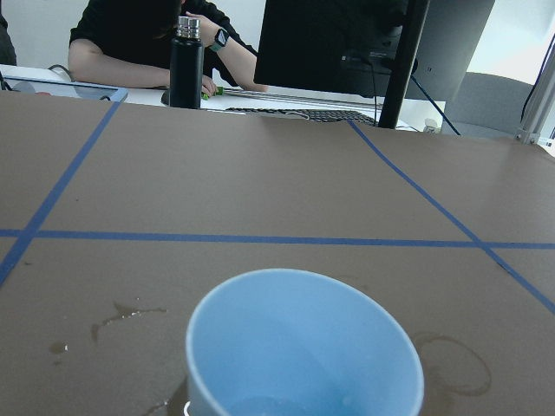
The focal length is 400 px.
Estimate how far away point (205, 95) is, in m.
1.165
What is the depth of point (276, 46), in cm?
76.0
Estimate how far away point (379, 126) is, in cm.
84.1
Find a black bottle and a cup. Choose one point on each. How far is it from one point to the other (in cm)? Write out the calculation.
Black bottle: at (186, 64), depth: about 85.6 cm
Cup: at (304, 347), depth: about 18.2 cm
Gap in the image plane: about 42.3 cm
Depth gap = 85.6 - 18.2 = 67.4 cm
Distance = sqrt(gap in the image plane^2 + depth gap^2) = sqrt(42.3^2 + 67.4^2) = 79.6 cm
